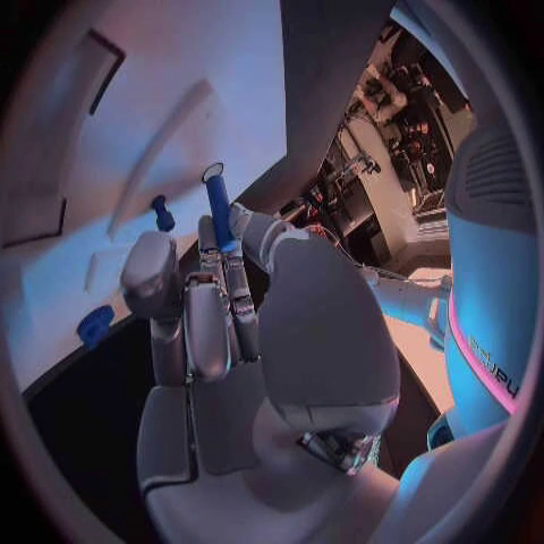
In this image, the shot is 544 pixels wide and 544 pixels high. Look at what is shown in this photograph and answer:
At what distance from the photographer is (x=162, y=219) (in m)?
0.094

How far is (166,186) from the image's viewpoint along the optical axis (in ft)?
0.298

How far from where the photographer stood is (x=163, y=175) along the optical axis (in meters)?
0.081

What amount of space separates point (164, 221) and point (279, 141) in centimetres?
14.8

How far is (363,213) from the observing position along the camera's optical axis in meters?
1.236

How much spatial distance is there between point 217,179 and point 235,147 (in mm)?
29

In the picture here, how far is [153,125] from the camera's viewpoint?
50mm

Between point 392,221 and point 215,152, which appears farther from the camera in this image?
point 392,221

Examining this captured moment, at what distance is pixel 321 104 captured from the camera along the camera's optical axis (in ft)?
0.449

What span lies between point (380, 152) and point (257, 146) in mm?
3016

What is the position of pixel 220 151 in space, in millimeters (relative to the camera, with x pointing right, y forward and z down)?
(-40, 108, -80)

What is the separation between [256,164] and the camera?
17.6cm

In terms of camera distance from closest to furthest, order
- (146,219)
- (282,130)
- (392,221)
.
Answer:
1. (146,219)
2. (282,130)
3. (392,221)

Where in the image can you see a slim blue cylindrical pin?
(218, 206)

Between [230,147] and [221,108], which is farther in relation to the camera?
[230,147]

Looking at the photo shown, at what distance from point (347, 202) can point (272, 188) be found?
123.7 cm

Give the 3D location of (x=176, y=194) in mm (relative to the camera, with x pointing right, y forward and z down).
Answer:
(-77, 108, -51)

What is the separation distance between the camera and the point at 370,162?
1.094m
